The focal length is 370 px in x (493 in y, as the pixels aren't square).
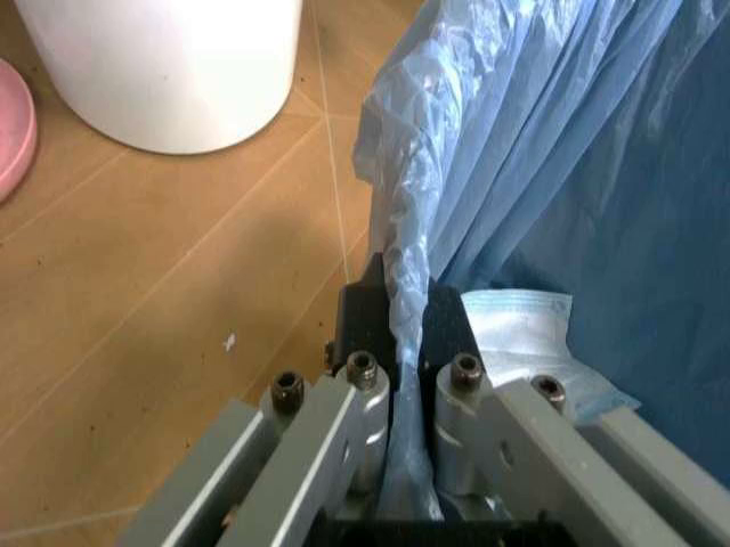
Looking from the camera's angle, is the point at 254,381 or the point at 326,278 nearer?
the point at 254,381

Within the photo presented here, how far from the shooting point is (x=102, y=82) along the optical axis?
42.8cm

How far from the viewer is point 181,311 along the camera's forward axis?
43.9cm

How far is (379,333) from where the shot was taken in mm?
107

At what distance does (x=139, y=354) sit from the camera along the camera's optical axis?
0.41 m

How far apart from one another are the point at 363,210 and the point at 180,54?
0.27 metres

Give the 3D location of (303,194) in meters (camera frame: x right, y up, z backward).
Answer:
(-0.085, 0.089, -0.541)

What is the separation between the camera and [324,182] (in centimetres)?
55.7

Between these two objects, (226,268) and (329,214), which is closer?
(226,268)

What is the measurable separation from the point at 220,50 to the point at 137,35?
83mm

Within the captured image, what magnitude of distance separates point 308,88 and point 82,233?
360mm

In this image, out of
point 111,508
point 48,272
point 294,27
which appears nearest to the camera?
point 111,508

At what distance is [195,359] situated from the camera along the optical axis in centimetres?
42.5

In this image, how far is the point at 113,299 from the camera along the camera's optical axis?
0.42 m

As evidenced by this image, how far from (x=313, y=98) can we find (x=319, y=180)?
0.417 ft

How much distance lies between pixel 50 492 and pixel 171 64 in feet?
1.15

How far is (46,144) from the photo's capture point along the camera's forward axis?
468 mm

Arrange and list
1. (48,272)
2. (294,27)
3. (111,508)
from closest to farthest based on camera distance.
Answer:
(111,508) → (48,272) → (294,27)

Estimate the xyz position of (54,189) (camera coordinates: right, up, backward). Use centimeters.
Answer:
(-37.6, 7.9, -45.0)

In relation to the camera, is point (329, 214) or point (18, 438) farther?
point (329, 214)

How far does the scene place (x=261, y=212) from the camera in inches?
20.17

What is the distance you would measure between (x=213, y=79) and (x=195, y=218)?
133 mm

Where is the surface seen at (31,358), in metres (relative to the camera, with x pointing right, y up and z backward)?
(-0.345, -0.065, -0.384)
